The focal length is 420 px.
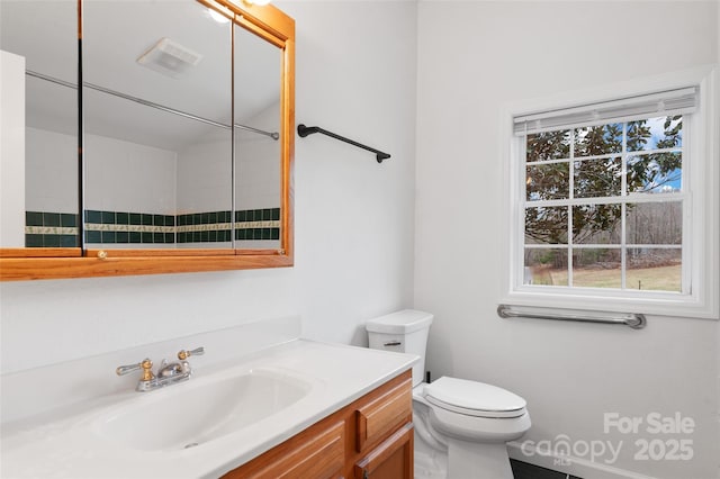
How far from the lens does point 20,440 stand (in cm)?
82

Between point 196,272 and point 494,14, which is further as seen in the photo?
point 494,14

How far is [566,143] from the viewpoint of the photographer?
2.34m

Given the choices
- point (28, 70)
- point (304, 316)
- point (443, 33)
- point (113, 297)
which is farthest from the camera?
point (443, 33)

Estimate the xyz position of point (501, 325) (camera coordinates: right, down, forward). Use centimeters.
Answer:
(80, 49, 237)

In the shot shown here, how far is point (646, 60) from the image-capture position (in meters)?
2.04

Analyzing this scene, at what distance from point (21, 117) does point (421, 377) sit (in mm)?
2006

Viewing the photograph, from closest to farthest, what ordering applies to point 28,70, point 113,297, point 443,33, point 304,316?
1. point 28,70
2. point 113,297
3. point 304,316
4. point 443,33

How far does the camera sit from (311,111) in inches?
70.0

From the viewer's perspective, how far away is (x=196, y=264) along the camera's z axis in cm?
118

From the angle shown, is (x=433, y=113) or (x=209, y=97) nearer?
(x=209, y=97)

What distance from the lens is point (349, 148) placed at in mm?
2027

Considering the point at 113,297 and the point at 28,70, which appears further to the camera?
the point at 113,297

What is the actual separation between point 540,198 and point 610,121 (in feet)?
1.69

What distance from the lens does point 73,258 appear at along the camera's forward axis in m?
0.92

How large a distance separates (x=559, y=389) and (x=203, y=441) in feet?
6.06

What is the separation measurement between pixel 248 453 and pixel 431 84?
239cm

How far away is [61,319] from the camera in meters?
1.00

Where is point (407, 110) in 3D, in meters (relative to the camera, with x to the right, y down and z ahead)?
(0.29, -0.79, 2.57)

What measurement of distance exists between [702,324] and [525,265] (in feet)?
2.72

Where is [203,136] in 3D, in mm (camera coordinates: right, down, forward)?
(-474, -311, 1264)

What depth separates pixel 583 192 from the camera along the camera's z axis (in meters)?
2.29

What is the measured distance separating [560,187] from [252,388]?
197cm
